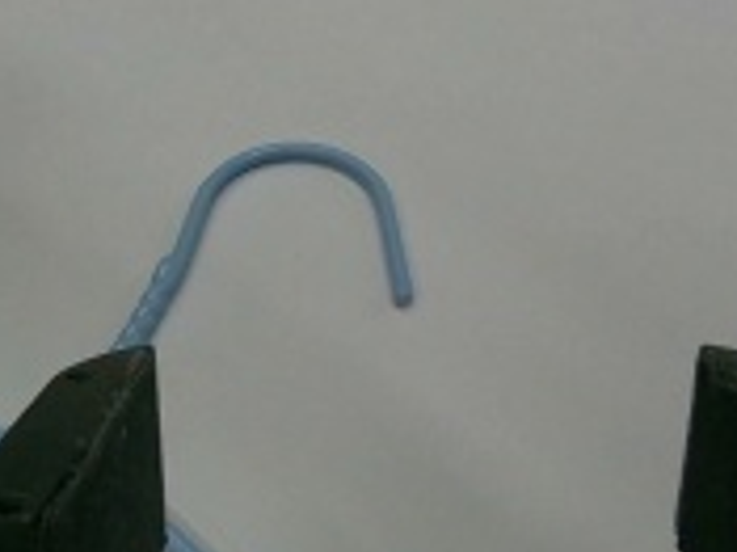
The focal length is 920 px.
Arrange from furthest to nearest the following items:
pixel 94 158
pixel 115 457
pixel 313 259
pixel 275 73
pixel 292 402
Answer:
1. pixel 275 73
2. pixel 94 158
3. pixel 313 259
4. pixel 292 402
5. pixel 115 457

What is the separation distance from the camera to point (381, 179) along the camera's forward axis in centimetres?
22.7

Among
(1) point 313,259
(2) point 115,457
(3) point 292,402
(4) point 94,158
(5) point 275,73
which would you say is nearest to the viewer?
(2) point 115,457

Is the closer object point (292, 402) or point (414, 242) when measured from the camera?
point (292, 402)

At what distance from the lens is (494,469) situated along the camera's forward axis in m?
0.178

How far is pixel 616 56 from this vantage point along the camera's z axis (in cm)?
25.8

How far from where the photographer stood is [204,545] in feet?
0.553

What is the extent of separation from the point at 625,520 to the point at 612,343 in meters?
0.041

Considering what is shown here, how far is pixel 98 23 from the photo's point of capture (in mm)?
270

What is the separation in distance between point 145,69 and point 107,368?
180 millimetres

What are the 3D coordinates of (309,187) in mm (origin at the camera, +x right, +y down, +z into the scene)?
(-15, -21, 228)

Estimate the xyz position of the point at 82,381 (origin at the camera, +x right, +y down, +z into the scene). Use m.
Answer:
(-0.029, 0.011, 0.092)

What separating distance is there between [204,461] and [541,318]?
0.079m

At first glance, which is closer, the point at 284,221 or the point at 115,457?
the point at 115,457

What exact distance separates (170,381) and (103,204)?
0.056m

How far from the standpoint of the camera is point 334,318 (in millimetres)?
202

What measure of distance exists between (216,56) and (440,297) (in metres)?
0.103

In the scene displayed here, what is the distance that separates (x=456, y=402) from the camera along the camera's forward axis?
0.617 ft

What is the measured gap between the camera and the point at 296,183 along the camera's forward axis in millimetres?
228

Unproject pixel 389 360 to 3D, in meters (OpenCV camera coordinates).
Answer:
(0.004, 0.018, 0.195)

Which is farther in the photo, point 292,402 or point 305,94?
point 305,94

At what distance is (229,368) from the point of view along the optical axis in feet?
0.637

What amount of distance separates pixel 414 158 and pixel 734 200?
0.078m
